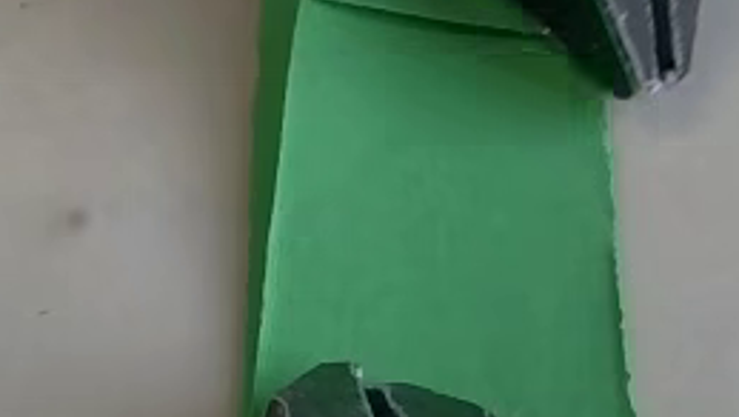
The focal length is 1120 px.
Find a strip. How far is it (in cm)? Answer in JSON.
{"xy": [437, 187], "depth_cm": 11.4}
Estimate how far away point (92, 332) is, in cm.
11.1
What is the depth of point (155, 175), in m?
0.119
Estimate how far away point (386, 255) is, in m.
0.111
